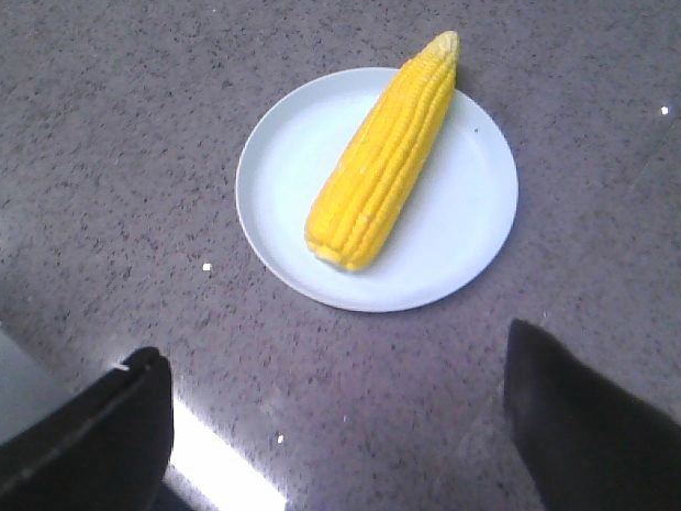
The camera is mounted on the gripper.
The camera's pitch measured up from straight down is 22 deg.
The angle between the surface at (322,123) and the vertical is 79 deg.
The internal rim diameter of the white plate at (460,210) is 7 inches.
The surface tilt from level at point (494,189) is 39 deg.
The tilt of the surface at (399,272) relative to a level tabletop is 12 deg.
